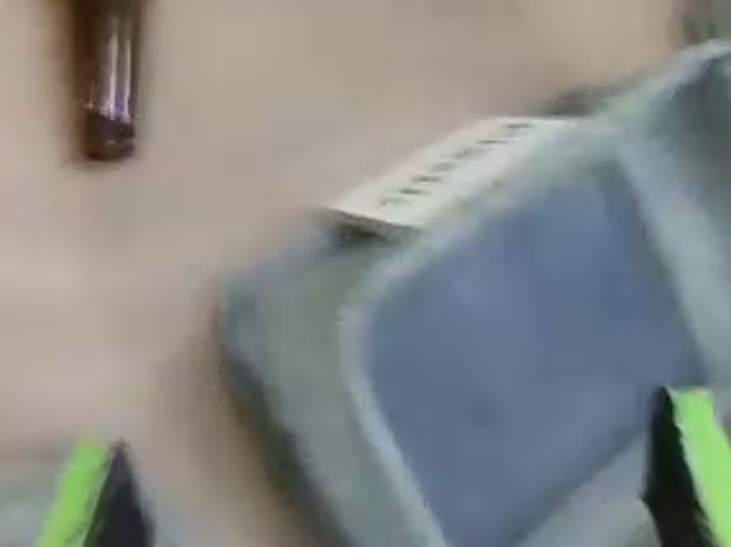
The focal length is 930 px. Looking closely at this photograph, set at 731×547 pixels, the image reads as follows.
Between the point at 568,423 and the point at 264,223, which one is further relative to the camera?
the point at 568,423

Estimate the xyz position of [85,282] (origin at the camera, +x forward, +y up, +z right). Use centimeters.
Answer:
(39.1, -0.5, -12.2)

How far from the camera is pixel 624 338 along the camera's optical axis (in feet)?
1.678

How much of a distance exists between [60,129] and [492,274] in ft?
0.746

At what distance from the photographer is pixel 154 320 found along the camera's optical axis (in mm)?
403

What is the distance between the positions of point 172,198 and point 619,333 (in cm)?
25.9

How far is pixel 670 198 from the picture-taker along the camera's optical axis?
0.513 metres

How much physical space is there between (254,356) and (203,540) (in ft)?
0.294

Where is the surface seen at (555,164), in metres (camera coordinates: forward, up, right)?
(0.368, 0.043, 0.077)

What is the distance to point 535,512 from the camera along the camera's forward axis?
47.0 centimetres

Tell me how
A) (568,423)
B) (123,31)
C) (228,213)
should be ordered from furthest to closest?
(568,423)
(228,213)
(123,31)

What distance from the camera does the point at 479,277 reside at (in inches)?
18.65

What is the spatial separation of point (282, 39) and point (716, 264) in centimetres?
27.9

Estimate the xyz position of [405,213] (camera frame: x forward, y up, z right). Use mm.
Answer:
(402, 26, 17)

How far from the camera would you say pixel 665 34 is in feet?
1.869

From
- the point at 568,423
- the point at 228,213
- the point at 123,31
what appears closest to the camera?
the point at 123,31

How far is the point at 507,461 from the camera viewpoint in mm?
467

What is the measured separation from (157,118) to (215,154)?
0.032m

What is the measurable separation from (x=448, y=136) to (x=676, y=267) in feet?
0.527

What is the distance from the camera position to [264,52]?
442 mm

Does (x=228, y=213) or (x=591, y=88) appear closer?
(x=228, y=213)

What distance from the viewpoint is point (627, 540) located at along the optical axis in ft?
1.523
